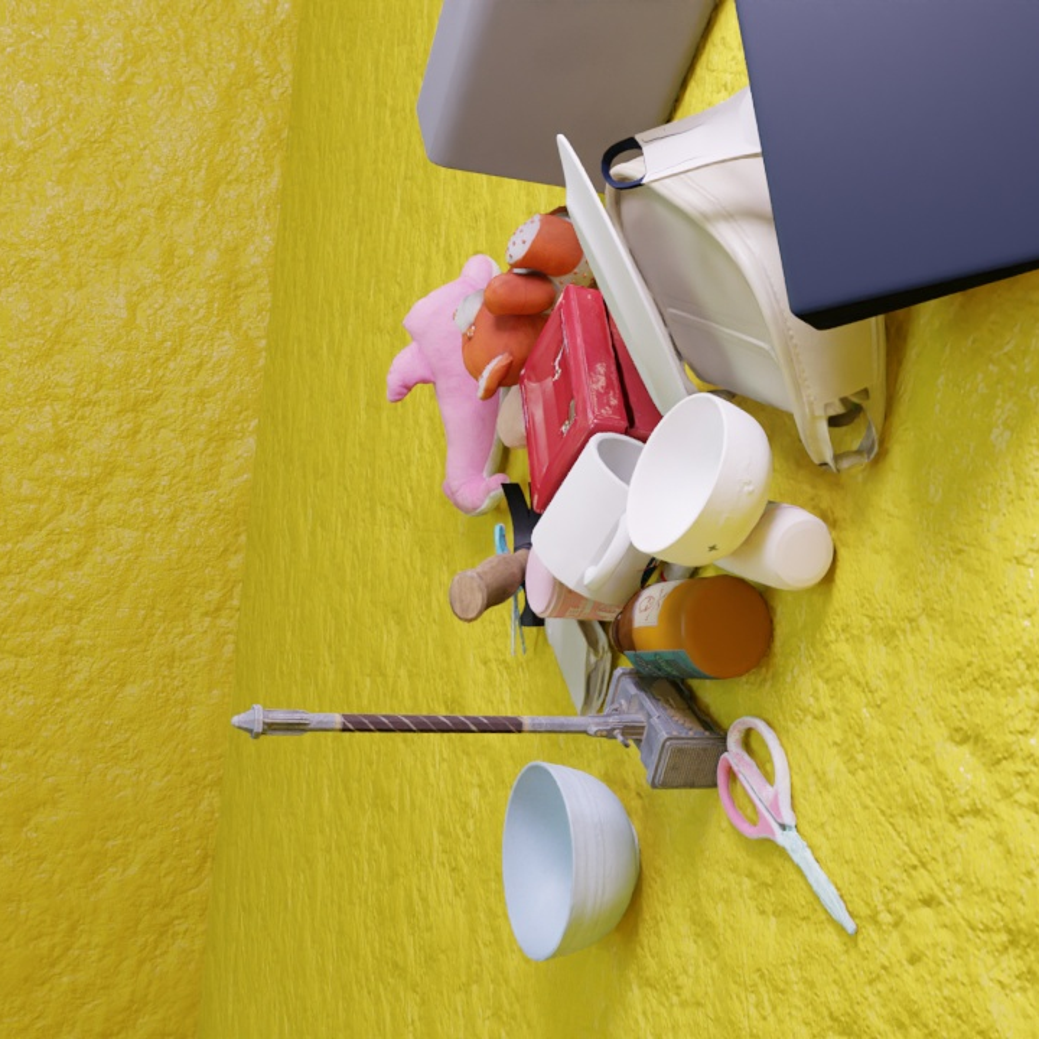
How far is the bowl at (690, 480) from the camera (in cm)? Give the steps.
Edges: (696, 393), (696, 567)
True span across the line of sight: about 10.6 cm
Apparent span = 567 - 393 = 174 px
Focal length: about 1320 px
Distance from the camera = focal length * true span / apparent span = 1320 * 10.6 / 174 = 80.4 cm
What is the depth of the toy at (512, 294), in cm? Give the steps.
Edges: (561, 208), (472, 376)
True span across the line of sight: about 16.6 cm
Apparent span = sqrt((561 - 472)^2 + (376 - 208)^2) = 190 px
Distance from the camera = focal length * true span / apparent span = 1320 * 16.6 / 190 = 115.3 cm
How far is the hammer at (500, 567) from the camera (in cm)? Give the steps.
Edges: (514, 482), (519, 624)
True span across the line of sight: about 11.4 cm
Apparent span = sqrt((519 - 514)^2 + (624 - 482)^2) = 142 px
Distance from the camera = focal length * true span / apparent span = 1320 * 11.4 / 142 = 106.0 cm
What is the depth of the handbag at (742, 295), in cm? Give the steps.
Edges: (656, 181), (869, 460)
True span across the line of sight: about 22.0 cm
Apparent span = sqrt((869 - 656)^2 + (460 - 181)^2) = 351 px
Distance from the camera = focal length * true span / apparent span = 1320 * 22.0 / 351 = 82.7 cm
